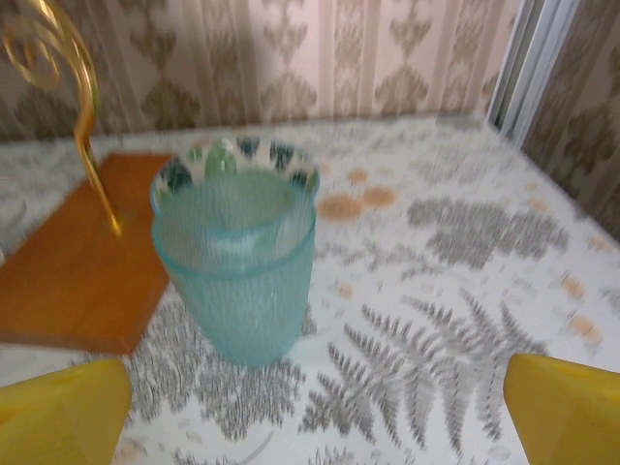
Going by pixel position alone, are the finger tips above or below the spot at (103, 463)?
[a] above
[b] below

[a]

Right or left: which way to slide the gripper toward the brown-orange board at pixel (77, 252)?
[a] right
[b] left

[b]

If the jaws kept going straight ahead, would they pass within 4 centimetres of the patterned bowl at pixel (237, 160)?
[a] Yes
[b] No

[b]

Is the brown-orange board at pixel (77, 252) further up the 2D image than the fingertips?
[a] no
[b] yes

[b]

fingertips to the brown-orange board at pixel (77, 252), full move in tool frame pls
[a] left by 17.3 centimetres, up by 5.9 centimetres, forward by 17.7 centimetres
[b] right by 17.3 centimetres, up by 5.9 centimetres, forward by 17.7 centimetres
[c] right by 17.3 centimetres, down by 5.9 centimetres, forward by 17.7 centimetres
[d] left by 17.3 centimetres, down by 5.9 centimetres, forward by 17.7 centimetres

[d]

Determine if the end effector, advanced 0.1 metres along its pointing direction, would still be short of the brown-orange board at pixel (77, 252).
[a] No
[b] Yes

[b]

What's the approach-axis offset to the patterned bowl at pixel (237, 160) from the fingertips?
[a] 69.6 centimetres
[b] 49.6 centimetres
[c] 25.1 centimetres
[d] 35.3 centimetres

[c]

